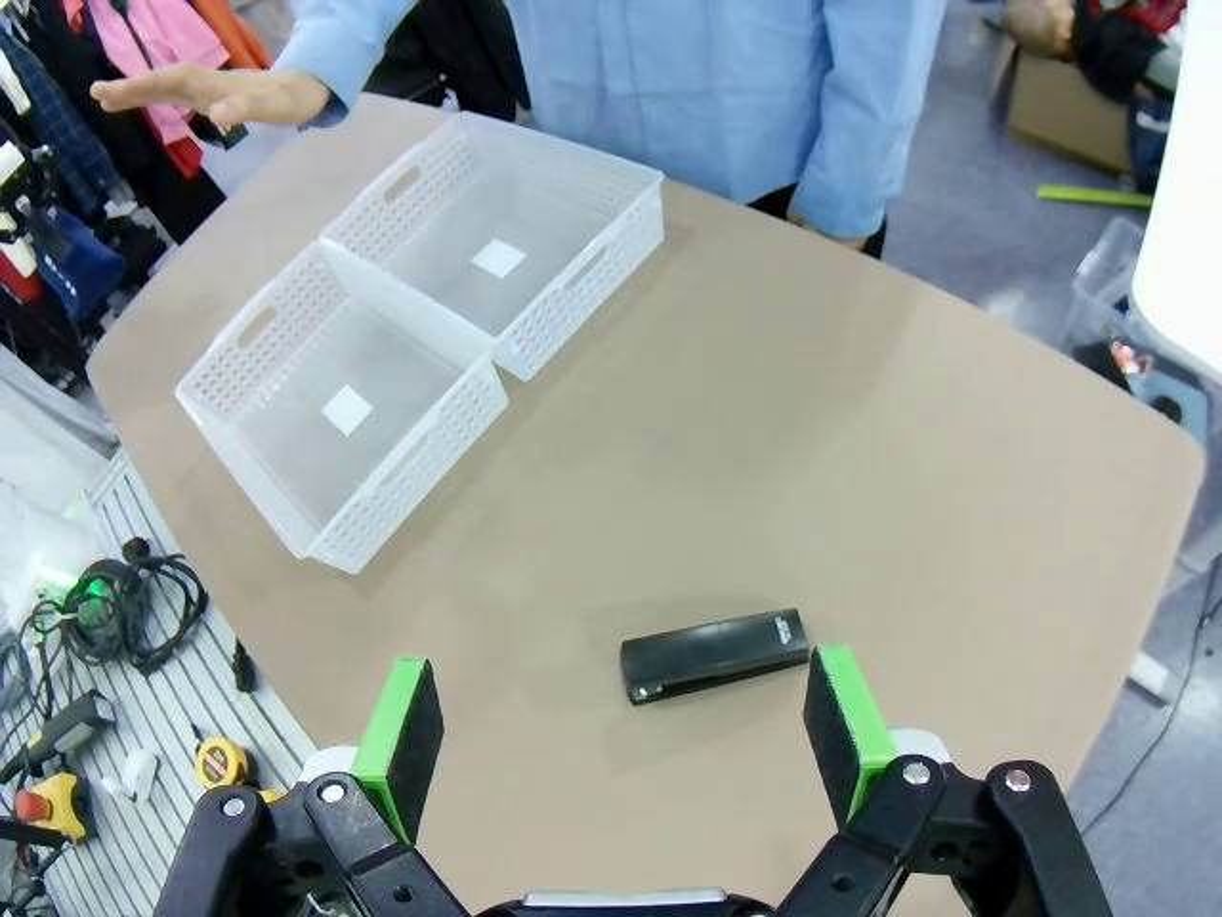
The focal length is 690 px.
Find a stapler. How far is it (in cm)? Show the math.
Position in the image: (718, 656)
Endpoints: (621, 675), (804, 638)
Apparent span = √((804 - 621)² + (675 - 638)²) = 187 px
Real span ≈ 11.3 cm
Distance from the camera = focal length × real span / apparent span = 690 × 11.3 / 187 = 41.7 cm
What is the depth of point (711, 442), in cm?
51.3
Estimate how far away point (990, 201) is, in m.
1.713
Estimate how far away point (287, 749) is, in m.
0.623
